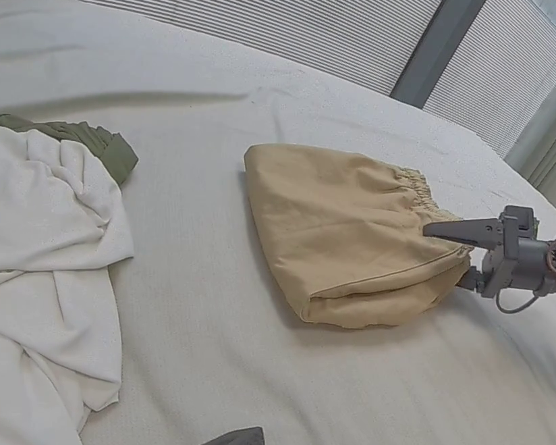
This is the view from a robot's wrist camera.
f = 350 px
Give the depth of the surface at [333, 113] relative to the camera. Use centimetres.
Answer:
76.9 cm.
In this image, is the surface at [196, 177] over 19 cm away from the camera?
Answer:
Yes.
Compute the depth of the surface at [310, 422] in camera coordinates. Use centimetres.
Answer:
21.7 cm.
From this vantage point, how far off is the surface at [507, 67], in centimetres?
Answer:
131.2 cm.
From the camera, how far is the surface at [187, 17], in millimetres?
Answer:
1098 mm.
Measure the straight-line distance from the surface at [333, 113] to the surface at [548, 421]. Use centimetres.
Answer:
70.7 cm.
